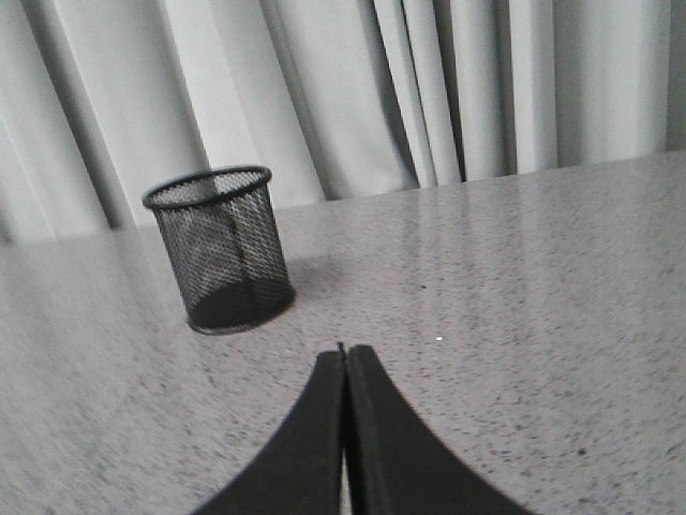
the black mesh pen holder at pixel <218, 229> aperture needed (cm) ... 7.3
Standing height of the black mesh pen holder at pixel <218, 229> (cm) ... 9.6
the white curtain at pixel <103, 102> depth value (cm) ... 61.9
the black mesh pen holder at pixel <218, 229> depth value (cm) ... 34.0
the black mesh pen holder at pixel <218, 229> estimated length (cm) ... 12.3
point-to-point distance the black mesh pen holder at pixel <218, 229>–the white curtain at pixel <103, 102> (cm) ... 37.8
